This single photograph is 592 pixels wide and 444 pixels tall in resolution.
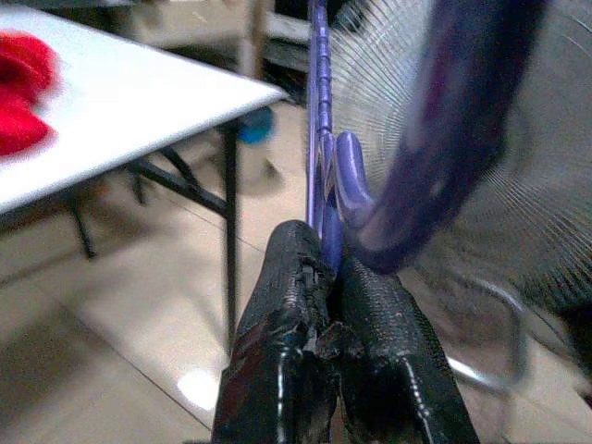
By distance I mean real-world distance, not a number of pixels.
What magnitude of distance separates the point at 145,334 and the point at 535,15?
3.490 feet

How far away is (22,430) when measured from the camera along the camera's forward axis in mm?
791

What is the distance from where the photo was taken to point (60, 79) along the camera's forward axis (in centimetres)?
54.5

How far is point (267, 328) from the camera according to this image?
0.197 feet

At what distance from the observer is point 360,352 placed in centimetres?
6.0

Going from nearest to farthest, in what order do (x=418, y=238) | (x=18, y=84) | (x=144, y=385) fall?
(x=418, y=238) → (x=18, y=84) → (x=144, y=385)

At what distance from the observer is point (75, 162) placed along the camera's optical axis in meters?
0.375

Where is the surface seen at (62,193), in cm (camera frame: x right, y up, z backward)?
(-22.6, 2.4, -36.2)

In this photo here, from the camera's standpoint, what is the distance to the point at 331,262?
8.1 cm

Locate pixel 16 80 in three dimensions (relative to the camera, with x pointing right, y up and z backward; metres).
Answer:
(-0.322, 0.159, -0.432)

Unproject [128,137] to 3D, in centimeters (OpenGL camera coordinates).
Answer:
(-19.0, 9.2, -42.3)

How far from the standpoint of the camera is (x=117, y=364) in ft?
2.950

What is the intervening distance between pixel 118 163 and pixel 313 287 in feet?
1.270

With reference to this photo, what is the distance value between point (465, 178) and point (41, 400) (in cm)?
105.4

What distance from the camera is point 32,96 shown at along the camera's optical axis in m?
0.457

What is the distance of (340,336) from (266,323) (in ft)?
0.043

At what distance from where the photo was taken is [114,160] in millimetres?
391

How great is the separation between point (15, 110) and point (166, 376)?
69.6cm

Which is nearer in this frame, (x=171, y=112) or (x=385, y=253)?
(x=385, y=253)

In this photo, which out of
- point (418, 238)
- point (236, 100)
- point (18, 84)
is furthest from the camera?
point (236, 100)

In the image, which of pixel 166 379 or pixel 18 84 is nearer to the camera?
pixel 18 84

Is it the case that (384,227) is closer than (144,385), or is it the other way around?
(384,227)

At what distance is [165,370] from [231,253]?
360 mm
